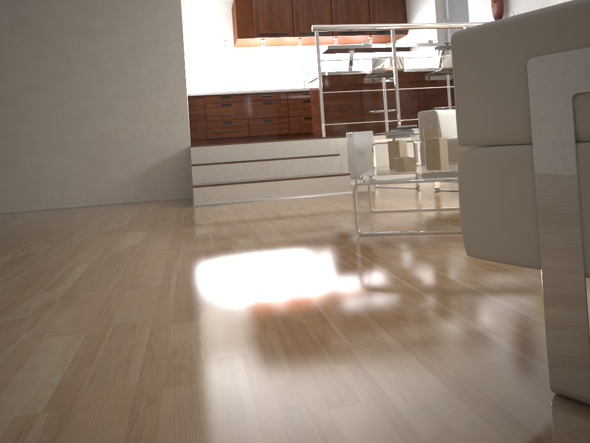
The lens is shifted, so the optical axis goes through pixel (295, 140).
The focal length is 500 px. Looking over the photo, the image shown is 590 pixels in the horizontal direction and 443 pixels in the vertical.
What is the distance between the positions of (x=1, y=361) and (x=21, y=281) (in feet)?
2.51

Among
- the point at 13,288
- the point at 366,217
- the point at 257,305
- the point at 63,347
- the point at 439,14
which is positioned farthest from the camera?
the point at 439,14

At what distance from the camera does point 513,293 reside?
124 cm

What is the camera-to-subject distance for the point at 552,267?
736 mm

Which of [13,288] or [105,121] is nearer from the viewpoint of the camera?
[13,288]

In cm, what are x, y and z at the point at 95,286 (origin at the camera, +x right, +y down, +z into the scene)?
(-62, 45, 157)

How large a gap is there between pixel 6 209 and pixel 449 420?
14.0 feet

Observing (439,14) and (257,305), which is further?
(439,14)

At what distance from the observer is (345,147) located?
4.71m

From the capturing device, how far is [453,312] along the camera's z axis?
1132mm

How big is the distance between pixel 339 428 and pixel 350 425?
0.02 m

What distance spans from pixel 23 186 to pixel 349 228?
3085mm

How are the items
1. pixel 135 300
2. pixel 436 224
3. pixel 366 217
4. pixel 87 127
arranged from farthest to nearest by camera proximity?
pixel 87 127
pixel 366 217
pixel 436 224
pixel 135 300

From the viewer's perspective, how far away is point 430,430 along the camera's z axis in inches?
27.0

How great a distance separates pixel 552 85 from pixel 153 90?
4.00m

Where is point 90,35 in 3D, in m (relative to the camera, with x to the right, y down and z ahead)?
(-1.73, -0.89, 4.28)

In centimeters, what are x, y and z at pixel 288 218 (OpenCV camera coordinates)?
(-4, 43, 277)

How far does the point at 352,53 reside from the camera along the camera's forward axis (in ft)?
19.8

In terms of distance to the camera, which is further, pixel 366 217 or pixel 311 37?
pixel 311 37

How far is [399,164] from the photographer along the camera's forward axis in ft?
7.25

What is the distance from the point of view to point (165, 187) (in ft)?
14.3

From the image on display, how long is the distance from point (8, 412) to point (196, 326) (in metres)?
0.42

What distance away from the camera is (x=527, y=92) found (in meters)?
0.76
